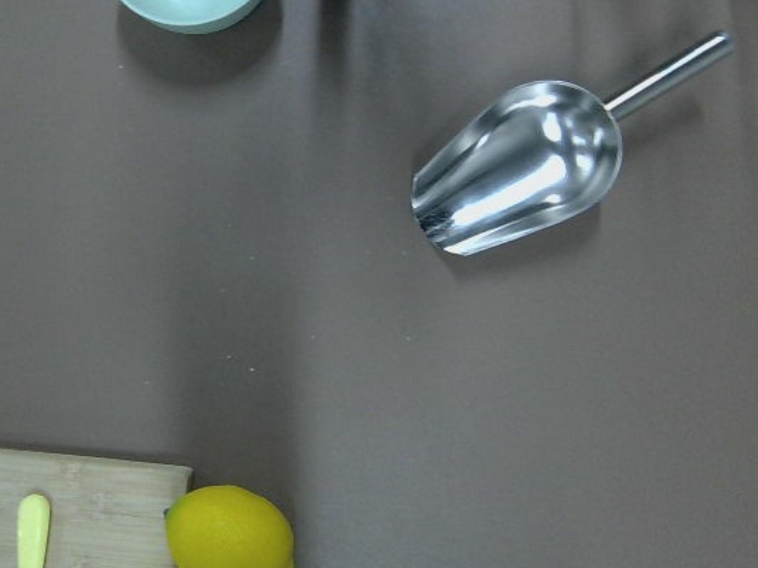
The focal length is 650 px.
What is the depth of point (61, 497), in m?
0.47
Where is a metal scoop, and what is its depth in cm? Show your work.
Position in the image: (539, 156)
Edges: (554, 81), (601, 198)
Size in pixels = √((601 - 554)² + (198 - 81)²) = 126 px
True size ≈ 8.7 cm
Distance from the camera = focal length · true size / size in pixels = 650 · 8.7 / 126 = 44.9 cm
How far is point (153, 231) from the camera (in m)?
0.51
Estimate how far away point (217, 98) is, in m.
0.52
